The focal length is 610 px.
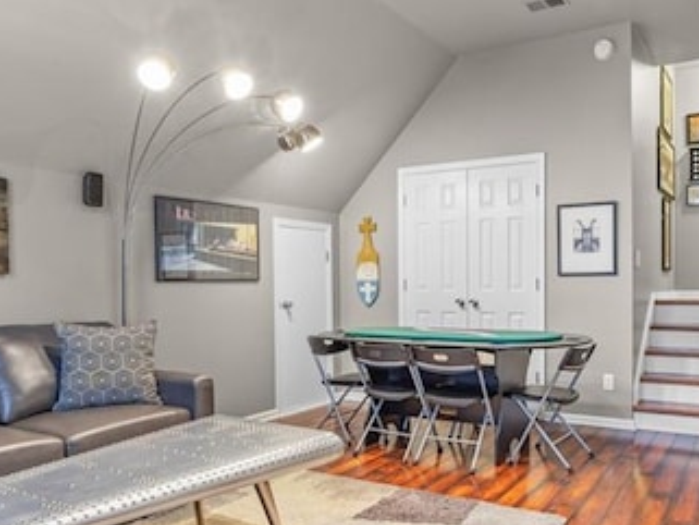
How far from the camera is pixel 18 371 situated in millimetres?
3537

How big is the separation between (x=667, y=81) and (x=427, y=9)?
322 cm

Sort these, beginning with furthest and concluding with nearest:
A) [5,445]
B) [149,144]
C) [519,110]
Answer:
[519,110], [149,144], [5,445]

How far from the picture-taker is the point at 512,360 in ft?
12.2

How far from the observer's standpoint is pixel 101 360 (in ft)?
11.9

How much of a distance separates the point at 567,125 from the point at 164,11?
3217 mm

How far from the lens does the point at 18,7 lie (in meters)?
3.34

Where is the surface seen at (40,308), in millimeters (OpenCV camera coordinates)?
(-1909, 294, 4160)

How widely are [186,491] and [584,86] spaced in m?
4.39

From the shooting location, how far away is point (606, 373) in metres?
4.76

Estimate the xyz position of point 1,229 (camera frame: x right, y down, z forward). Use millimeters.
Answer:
(-2038, -189, 3978)

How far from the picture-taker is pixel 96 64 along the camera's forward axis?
3840 mm

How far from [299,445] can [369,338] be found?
1.69 meters

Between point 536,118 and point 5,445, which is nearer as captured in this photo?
point 5,445

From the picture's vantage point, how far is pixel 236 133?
16.0 ft

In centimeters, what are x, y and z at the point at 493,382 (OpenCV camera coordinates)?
(92, 76, 376)

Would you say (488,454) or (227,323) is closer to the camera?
(488,454)

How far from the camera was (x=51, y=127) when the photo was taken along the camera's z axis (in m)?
4.03

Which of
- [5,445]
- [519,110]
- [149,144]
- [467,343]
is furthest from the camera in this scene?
[519,110]

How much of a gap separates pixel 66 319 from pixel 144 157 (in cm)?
120

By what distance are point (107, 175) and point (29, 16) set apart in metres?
1.27

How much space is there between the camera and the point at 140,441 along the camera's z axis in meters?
2.83
